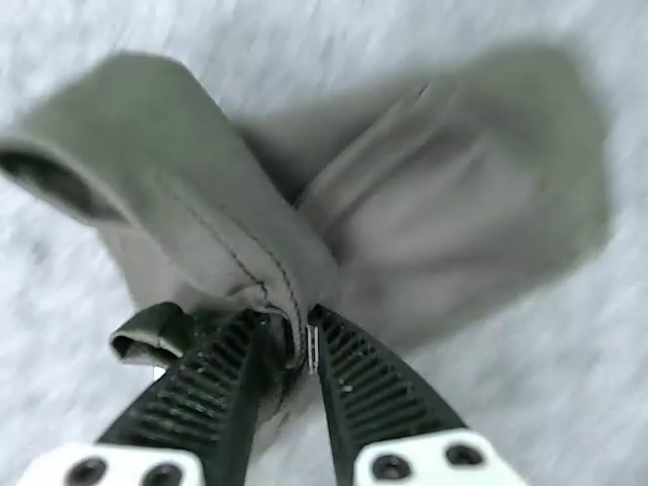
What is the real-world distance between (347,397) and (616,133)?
0.20 metres

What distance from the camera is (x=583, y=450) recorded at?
0.23 metres

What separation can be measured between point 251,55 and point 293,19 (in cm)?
2.3

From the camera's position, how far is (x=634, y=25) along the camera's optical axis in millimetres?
206

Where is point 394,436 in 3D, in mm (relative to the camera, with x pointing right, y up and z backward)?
(15, -35, -81)

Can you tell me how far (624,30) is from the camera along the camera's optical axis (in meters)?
0.21

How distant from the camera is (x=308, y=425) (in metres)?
0.22

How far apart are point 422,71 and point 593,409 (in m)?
0.18

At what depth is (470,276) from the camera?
0.646 ft

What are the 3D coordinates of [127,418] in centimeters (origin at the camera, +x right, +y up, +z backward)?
(-3.4, -3.3, -8.5)

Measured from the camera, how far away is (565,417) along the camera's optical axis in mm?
228

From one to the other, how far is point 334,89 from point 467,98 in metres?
0.06

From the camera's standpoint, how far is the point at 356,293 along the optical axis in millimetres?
196

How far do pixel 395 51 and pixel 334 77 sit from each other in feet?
0.09

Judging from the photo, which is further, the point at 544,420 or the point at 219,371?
the point at 544,420

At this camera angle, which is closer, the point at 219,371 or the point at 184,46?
the point at 219,371

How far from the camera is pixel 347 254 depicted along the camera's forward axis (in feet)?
0.63

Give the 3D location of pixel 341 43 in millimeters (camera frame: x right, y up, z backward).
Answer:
(13, 83, -198)

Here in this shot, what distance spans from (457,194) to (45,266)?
0.18m

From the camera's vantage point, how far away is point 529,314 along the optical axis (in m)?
0.22

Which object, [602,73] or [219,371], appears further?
[602,73]
